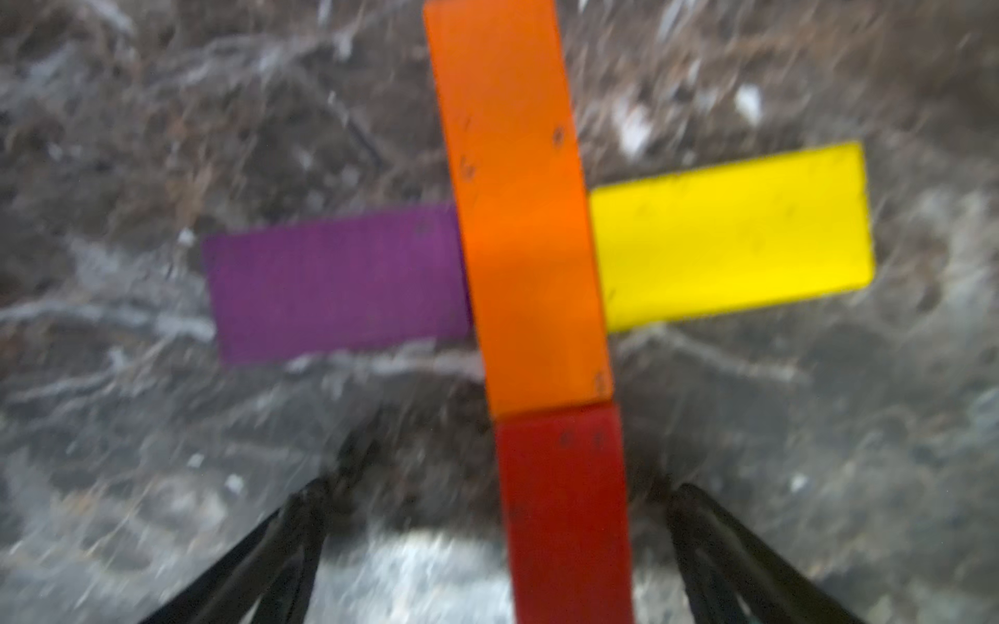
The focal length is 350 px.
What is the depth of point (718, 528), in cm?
7.6
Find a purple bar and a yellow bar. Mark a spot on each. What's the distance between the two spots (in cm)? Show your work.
Purple bar: at (335, 280), depth ≈ 8.0 cm
Yellow bar: at (729, 233), depth ≈ 7.8 cm
Difference in the image plane ≈ 8.9 cm
Depth difference = 8.0 - 7.8 = 0.2 cm
Total distance = √(difference in the image plane² + depth difference²) = √(8.9² + 0.2²) = 8.9 cm
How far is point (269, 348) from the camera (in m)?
0.08
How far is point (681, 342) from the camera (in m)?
0.09
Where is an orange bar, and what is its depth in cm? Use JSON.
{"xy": [518, 217], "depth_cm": 7.8}
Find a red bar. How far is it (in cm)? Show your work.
Position in the image: (562, 512)
Edge pixels: (504, 522), (627, 512)
Span in pixels = √((627 - 504)² + (522 - 512)²) = 123 px
True span ≈ 2.9 cm
Distance = focal length × true span / span in pixels = 350 × 2.9 / 123 = 8.3 cm
